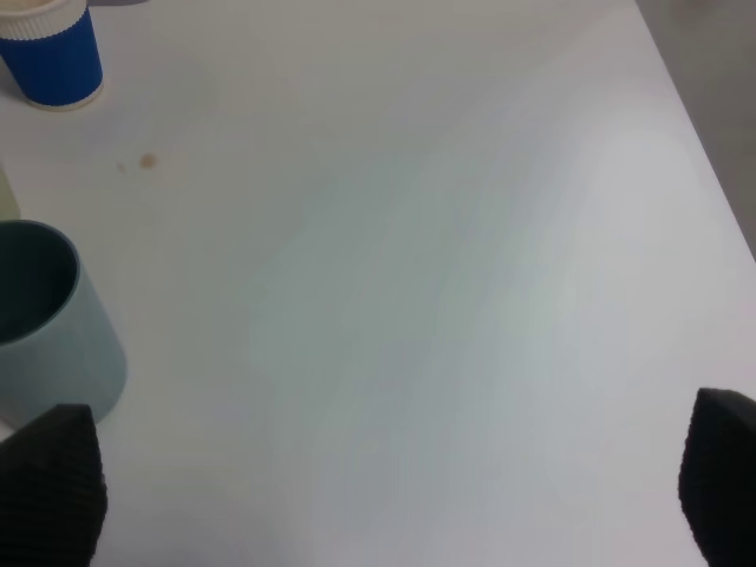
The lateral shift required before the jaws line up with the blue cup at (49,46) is 21.3 cm to the left.
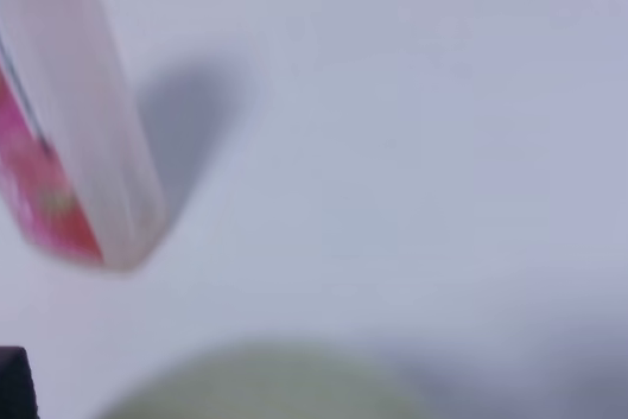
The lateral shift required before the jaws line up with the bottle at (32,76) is 9.4 cm to the left.
